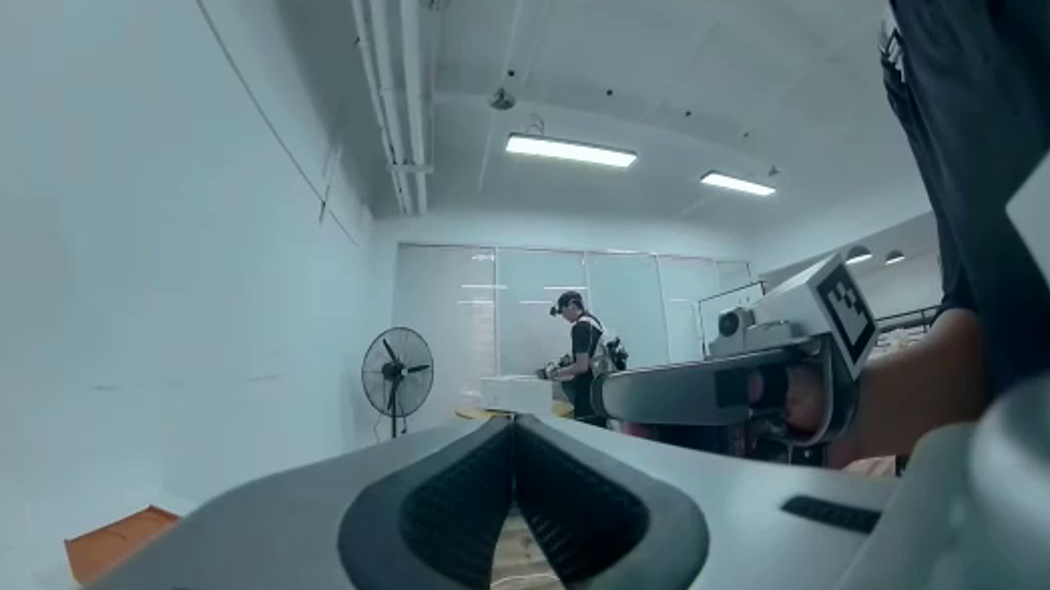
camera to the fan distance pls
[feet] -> ~8.3 ft.
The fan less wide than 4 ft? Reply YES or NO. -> YES.
